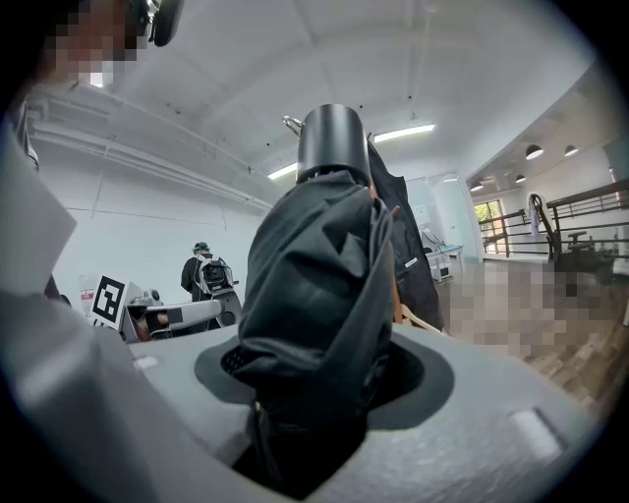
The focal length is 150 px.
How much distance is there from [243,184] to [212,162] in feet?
3.304

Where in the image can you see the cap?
(332,141)

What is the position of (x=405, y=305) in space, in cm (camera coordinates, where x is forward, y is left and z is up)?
(59.4, -40.3, -25.4)

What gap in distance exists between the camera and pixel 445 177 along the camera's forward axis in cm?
280.1

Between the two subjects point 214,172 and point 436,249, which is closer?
point 436,249

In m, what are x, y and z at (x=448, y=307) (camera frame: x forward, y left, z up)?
(1.588, -1.836, -0.807)

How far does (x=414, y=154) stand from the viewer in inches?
117.81

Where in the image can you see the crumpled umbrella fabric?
(315,285)

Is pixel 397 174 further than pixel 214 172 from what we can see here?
Yes

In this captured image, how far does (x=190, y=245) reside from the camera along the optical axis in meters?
2.274

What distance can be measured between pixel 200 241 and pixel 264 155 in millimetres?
2477

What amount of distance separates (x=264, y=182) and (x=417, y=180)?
390.1 cm

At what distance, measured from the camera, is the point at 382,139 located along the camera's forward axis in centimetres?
222.9

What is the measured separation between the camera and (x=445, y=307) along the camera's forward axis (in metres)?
1.628

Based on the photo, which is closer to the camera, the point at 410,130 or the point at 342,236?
the point at 342,236

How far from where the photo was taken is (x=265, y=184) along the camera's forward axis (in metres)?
3.778

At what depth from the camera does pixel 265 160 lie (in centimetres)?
333.8

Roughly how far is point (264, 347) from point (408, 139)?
4.580 metres

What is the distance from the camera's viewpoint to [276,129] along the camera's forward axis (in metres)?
2.553
